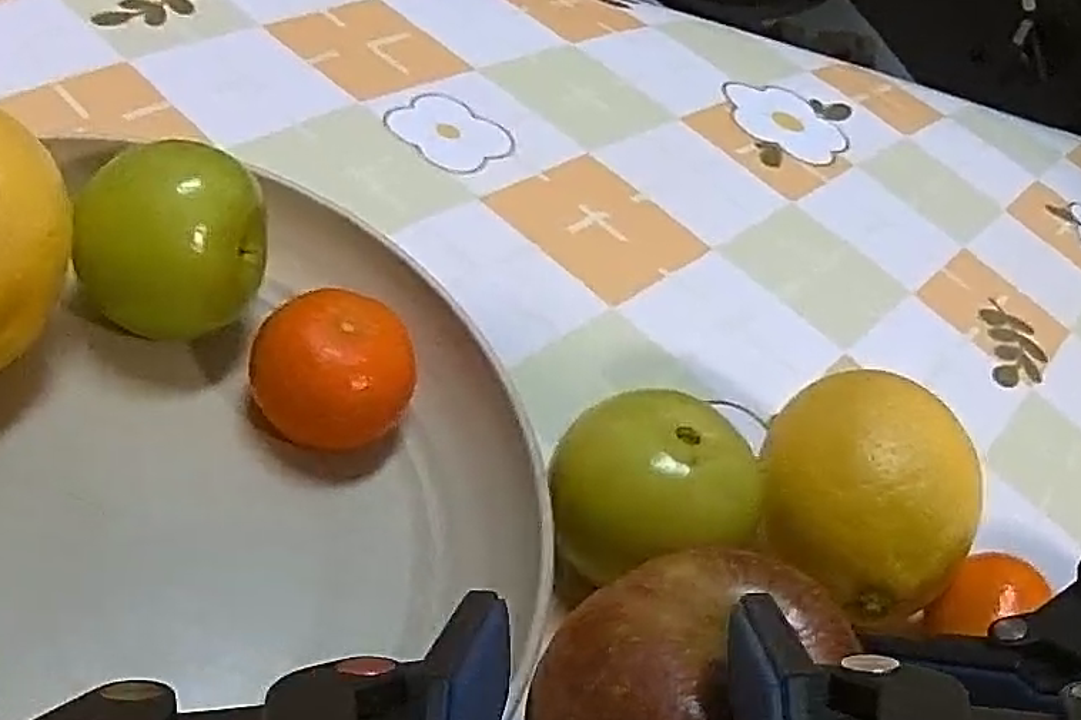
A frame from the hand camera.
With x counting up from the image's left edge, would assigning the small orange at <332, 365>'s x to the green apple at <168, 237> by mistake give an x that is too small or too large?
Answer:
Too large
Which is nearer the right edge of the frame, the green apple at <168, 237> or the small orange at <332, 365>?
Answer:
The small orange
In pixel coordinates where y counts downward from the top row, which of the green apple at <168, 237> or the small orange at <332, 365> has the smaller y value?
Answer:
The green apple
